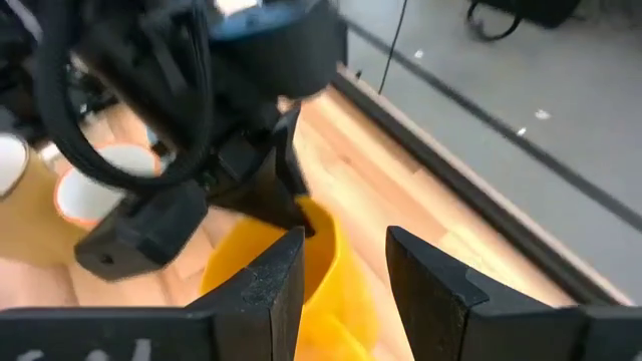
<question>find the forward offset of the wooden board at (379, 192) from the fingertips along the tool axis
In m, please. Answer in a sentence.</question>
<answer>The forward distance from the fingertips along the approach axis to the wooden board at (379, 192) is 0.255 meters.</answer>
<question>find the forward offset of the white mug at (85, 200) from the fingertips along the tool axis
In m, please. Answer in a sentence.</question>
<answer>The forward distance from the fingertips along the approach axis to the white mug at (85, 200) is 0.146 meters.</answer>
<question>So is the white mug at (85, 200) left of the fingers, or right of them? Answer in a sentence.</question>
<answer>Relative to the gripper, the white mug at (85, 200) is on the left.</answer>
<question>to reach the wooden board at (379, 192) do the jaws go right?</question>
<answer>Yes</answer>
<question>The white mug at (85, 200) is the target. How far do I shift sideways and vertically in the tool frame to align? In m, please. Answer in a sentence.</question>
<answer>The gripper should go 0.202 meters to the left and 0.050 meters down.</answer>
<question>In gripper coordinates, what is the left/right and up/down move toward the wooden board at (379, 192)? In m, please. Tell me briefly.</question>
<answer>Move 0.059 meters to the right and 0.087 meters down.</answer>
